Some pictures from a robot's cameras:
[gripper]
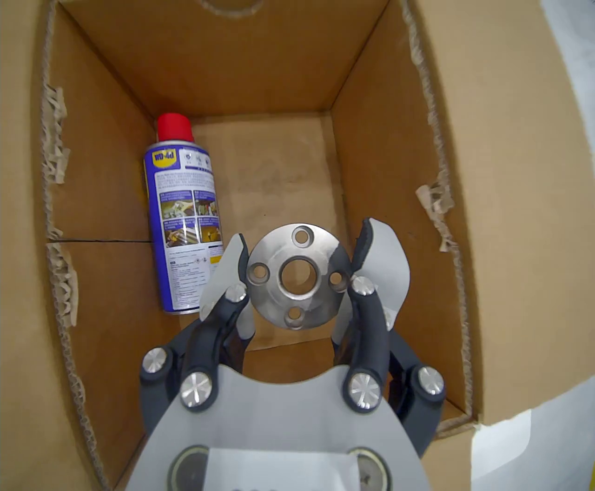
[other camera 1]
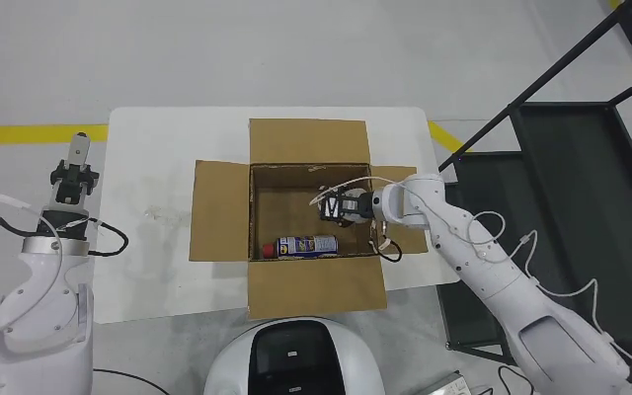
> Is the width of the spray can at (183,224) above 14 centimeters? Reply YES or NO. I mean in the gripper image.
NO
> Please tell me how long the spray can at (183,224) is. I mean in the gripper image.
19.1 centimeters
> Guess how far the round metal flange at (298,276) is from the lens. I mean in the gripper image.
27.0 centimeters
